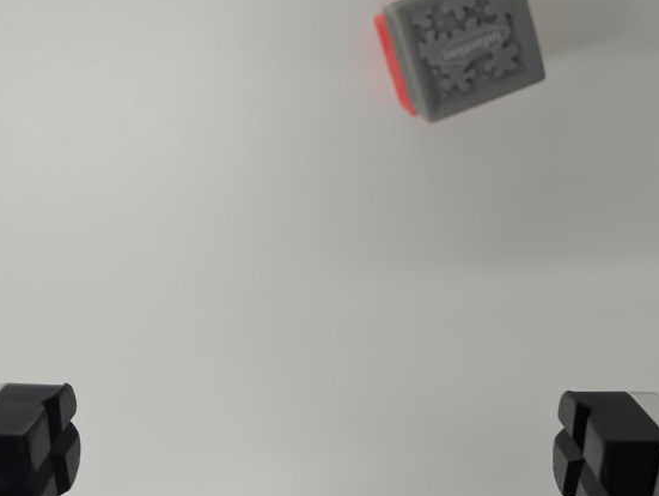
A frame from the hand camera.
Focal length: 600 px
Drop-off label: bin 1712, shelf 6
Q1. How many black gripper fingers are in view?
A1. There are two black gripper fingers in view.

Q2. how far the spot at (549, 239) from the plain white tabletop at (237, 254)
Report lengths in mm.
A2. roughly 214 mm

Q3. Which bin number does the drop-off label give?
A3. The label gives bin 1712.

Q4. What distance is the plain white tabletop at (237, 254) from the camera at in mm?
A4. roughly 415 mm

Q5. how far is the spot at (35, 100) from the spot at (102, 312) in real life
Report lengths in mm.
A5. roughly 147 mm

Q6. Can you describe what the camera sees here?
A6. A plain, pale surface fills most of the view, with a small grey block near the top, right of centre. The block has raised shapes on its face and a bright red side. The black tips of the gripper show at the lower left and lower right corners.

